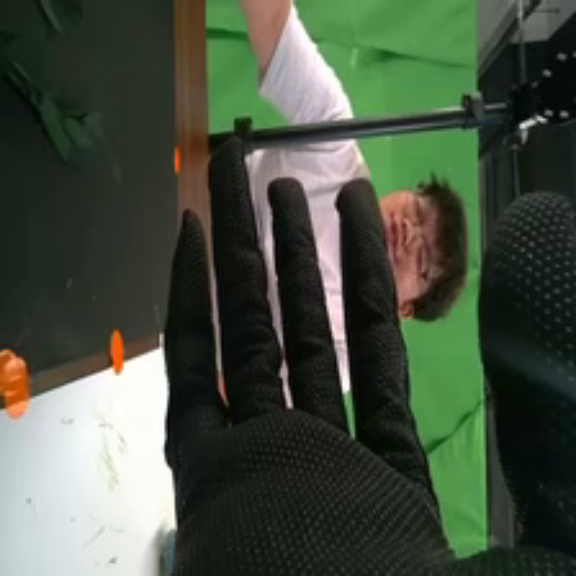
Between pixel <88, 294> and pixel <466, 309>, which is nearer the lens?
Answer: pixel <88, 294>
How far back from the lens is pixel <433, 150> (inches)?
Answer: 61.1 inches
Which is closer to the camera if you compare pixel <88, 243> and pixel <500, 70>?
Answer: pixel <88, 243>
